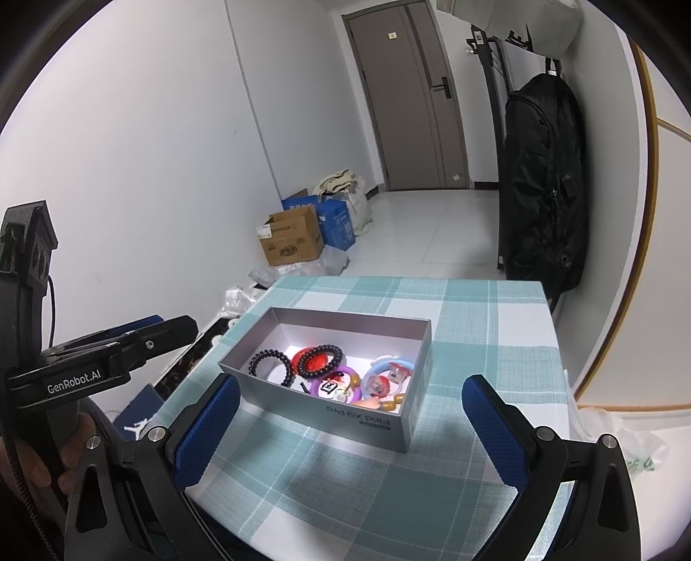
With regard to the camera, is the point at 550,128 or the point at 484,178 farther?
the point at 484,178

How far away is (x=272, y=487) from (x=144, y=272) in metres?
0.97

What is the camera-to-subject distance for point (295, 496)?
0.546 ft

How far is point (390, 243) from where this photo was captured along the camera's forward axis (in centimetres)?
151.6

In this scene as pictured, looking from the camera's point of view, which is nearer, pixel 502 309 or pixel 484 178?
pixel 502 309

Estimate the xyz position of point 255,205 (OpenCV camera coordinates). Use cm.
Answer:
(-49.3, -47.7, 123.3)

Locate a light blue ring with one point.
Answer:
(387, 374)

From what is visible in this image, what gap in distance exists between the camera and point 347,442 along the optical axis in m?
0.20

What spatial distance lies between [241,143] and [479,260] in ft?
4.26

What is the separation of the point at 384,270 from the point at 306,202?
547mm

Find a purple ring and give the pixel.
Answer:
[334,381]

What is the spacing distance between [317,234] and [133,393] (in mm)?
1103

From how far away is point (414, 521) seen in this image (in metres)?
0.13

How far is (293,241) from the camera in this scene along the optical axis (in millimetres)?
1190

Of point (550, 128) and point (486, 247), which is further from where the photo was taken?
point (486, 247)

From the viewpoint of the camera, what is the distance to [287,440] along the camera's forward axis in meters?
0.21

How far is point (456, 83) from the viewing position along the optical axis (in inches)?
61.74

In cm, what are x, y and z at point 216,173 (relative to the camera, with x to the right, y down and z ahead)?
(-61.0, -56.5, 99.3)

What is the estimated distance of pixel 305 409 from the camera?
19.8cm
